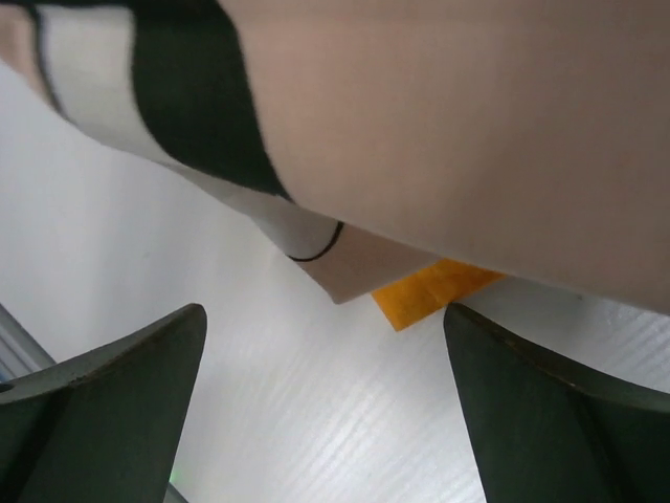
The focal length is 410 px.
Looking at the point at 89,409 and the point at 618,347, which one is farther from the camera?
the point at 618,347

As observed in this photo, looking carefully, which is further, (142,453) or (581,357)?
(581,357)

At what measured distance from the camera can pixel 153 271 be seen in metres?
0.223

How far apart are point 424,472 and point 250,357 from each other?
0.095 meters

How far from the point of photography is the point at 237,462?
236mm

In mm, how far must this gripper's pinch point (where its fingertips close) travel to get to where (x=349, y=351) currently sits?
34

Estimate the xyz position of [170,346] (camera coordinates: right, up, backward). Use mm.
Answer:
(-47, -26, -115)

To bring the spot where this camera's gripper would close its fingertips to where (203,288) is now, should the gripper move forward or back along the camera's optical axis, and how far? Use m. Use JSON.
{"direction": "forward", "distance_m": 0.058}

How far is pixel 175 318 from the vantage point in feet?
0.406

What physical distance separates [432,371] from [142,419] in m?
0.102

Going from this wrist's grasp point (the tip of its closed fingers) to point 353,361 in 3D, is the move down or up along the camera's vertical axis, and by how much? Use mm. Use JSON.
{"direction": "down", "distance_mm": 25}

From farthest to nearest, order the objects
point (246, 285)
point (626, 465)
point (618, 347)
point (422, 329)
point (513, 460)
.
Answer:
point (246, 285), point (422, 329), point (618, 347), point (513, 460), point (626, 465)

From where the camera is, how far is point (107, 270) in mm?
245

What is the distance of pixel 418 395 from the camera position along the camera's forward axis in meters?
0.163

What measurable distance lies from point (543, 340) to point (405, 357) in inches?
1.99

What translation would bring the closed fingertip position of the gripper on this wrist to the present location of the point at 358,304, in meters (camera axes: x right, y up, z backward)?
(0.013, 0.000, -0.015)

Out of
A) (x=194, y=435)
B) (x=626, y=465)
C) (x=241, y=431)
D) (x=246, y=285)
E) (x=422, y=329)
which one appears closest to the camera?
(x=626, y=465)

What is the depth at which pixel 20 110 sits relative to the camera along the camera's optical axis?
0.243 metres

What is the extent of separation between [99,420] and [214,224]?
120 mm

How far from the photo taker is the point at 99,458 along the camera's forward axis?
0.265 ft

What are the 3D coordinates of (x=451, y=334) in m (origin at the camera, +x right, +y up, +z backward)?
(0.041, -0.028, -0.143)

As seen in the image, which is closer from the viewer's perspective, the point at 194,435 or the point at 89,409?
the point at 89,409

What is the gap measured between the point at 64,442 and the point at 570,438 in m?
0.089

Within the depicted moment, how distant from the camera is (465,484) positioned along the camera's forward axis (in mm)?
164

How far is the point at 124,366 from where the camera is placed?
0.090m

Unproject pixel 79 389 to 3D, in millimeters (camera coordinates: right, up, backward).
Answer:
(-47, -25, -74)

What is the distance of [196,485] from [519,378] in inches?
9.87
